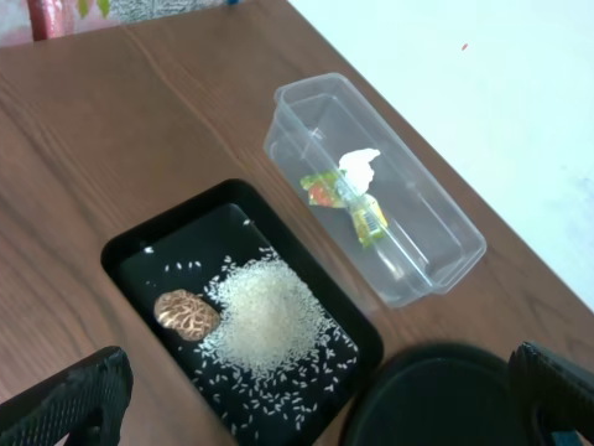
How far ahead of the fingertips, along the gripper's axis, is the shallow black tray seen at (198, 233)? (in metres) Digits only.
0.341
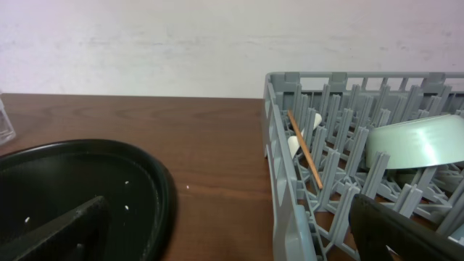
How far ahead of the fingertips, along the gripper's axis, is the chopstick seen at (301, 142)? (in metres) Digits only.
0.249
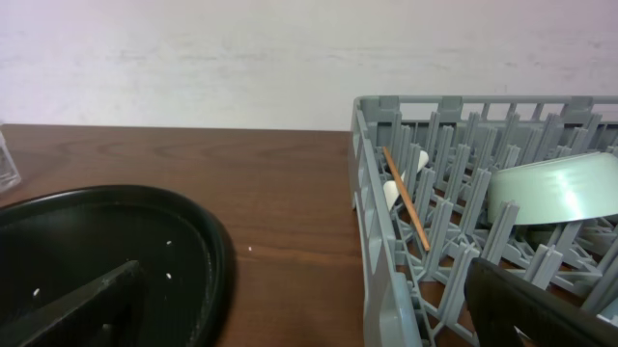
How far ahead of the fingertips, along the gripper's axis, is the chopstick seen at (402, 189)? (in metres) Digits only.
0.249
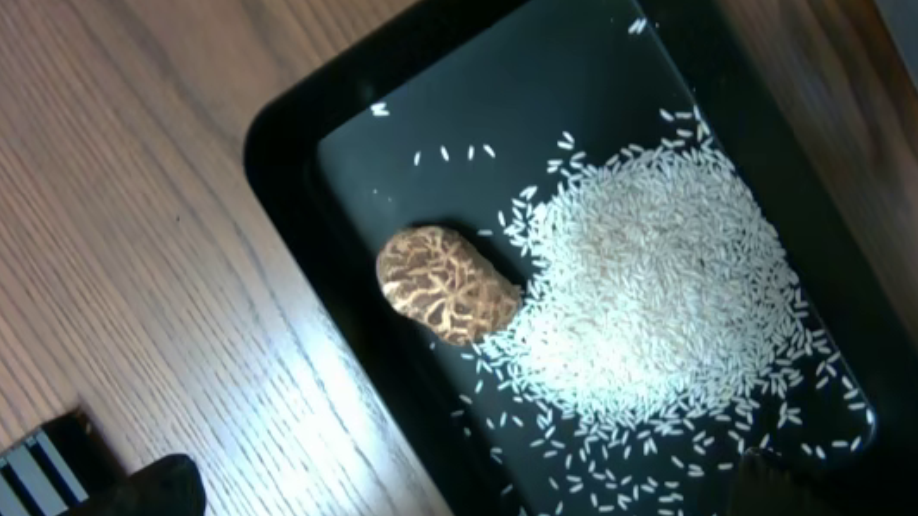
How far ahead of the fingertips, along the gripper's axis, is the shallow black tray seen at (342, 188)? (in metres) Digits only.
0.182
